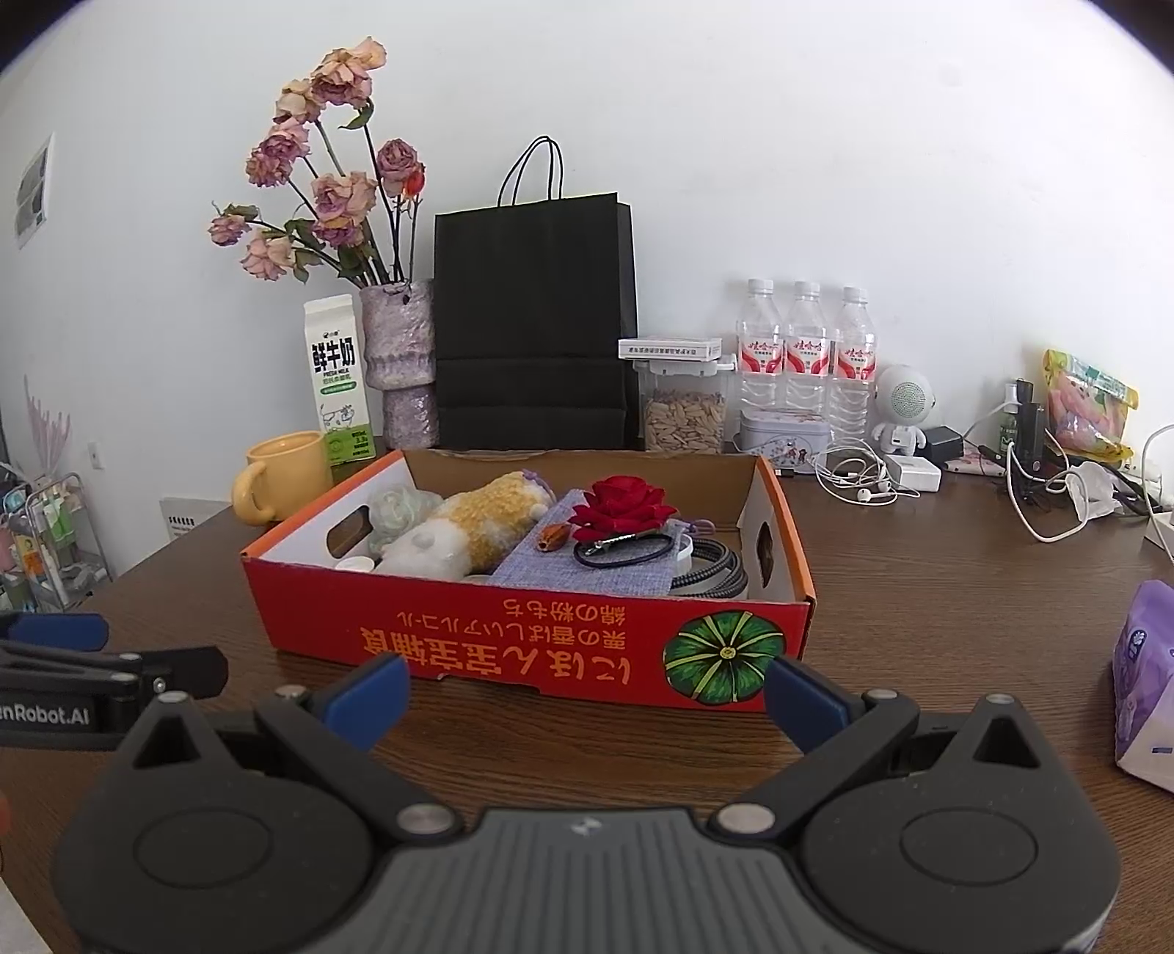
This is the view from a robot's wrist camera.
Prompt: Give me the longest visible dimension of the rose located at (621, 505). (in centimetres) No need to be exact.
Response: I'd say 5cm.

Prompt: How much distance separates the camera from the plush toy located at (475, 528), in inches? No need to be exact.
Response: Maybe 15in.

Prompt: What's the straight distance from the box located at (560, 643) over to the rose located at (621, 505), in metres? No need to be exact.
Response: It comes to 0.08m.

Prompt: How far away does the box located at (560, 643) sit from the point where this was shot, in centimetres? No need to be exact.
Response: I'd estimate 26cm.

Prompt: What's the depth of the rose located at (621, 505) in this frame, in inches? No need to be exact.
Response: Roughly 12in from the viewpoint.

